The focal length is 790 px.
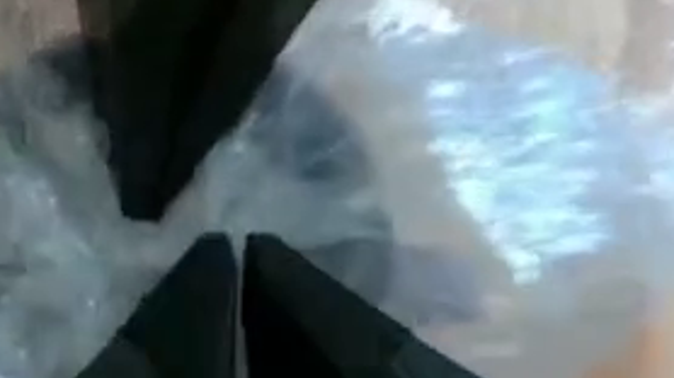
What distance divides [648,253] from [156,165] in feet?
0.53

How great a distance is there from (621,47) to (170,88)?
0.18 metres

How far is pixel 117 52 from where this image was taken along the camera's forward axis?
103 mm

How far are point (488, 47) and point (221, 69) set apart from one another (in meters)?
0.14

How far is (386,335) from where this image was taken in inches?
3.07

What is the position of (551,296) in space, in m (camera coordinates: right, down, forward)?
(0.054, 0.027, 0.218)

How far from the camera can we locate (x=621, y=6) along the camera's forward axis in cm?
26.0

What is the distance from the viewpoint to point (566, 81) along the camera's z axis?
9.45 inches

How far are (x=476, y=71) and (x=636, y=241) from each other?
0.207 ft

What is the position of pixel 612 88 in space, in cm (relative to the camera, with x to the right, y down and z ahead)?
(7.9, -3.0, 24.8)

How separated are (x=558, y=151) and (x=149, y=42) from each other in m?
0.15

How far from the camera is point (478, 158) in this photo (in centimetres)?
21.7

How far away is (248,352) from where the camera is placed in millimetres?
95

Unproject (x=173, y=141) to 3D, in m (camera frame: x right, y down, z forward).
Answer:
(-0.025, -0.007, 0.119)

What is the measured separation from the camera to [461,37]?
233mm

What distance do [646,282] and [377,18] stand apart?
10.3 centimetres

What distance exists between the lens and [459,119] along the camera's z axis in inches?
8.62

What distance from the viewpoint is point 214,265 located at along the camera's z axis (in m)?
0.09
